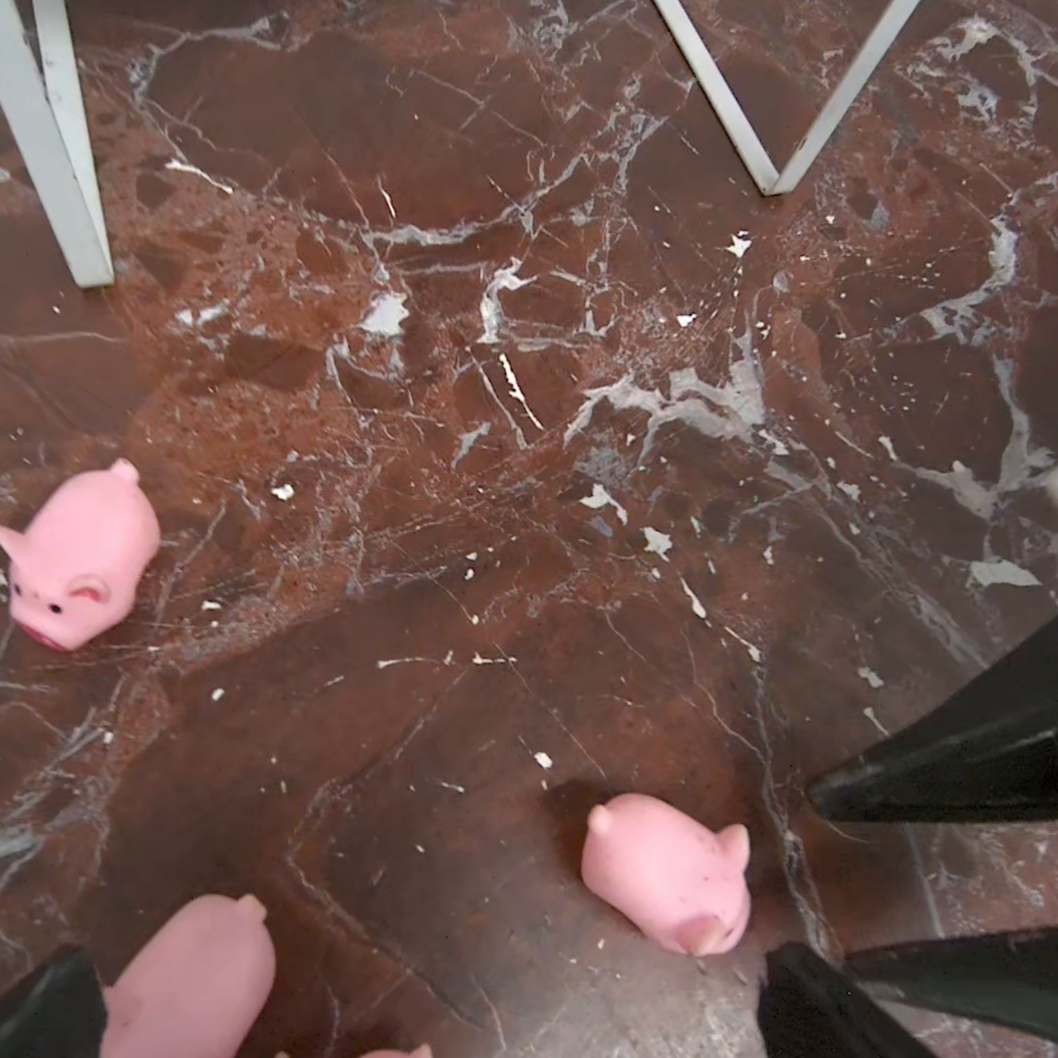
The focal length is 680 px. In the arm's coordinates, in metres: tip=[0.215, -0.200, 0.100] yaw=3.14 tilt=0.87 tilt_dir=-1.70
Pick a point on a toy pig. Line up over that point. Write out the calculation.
Toy pig: pixel (83, 549)
Going straight down, the gripper lands at: (375, 947)
Error right in the image ~ -0.082 m
Error up in the image ~ 0.092 m
Image right, in the arm's axes = (cos(yaw), sin(yaw)) = (cos(3.14), sin(3.14)) = (-1.000, 0.002)
Image up, in the arm's axes = (-sin(yaw), cos(yaw)) = (-0.002, -1.000)
Move = error right * image right + error up * image up = -0.082 * (-1.000, 0.002) + 0.092 * (-0.002, -1.000) = (0.082, -0.092) m
Target = tip + move = (0.215, -0.200) + (0.082, -0.092) = (0.297, -0.292) m
Length of the move = sqrt(0.082**2 + (-0.092)**2) = 0.123 m
Lined up before the move (within 0.02 m)? 0.123 >= 0.02, so no
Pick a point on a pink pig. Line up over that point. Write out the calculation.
Pink pig: pixel (666, 867)
Going straight down, the gripper lands at: (375, 947)
Error right in the image ~ 0.071 m
Error up in the image ~ 0.017 m
Image right, in the arm's axes = (cos(yaw), sin(yaw)) = (cos(3.14), sin(3.14)) = (-1.000, 0.002)
Image up, in the arm's axes = (-sin(yaw), cos(yaw)) = (-0.002, -1.000)
Move = error right * image right + error up * image up = 0.071 * (-1.000, 0.002) + 0.017 * (-0.002, -1.000) = (-0.071, -0.017) m
Target = tip + move = (0.215, -0.200) + (-0.071, -0.017) = (0.144, -0.217) m
Length of the move = sqrt((-0.071)**2 + (-0.017)**2) = 0.073 m
Lined up before the move (within 0.02 m)? 0.073 >= 0.02, so no
